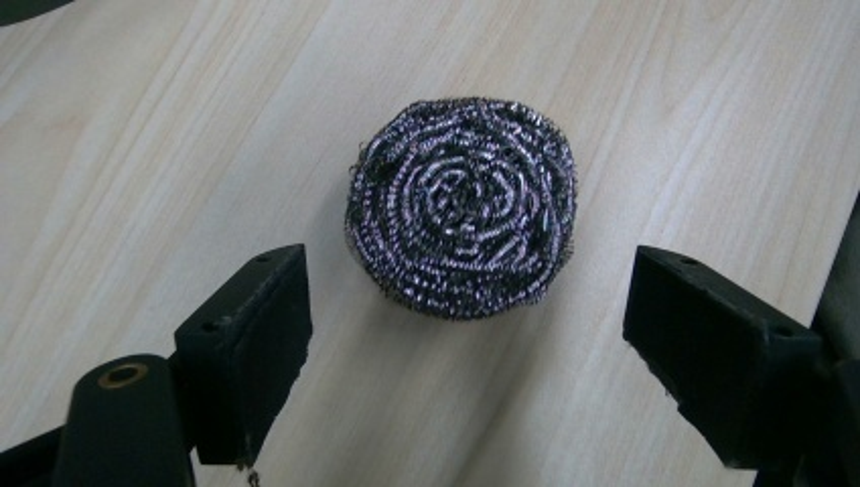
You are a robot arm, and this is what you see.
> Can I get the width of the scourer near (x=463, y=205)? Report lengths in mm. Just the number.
54
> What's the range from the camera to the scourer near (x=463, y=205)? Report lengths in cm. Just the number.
10.0
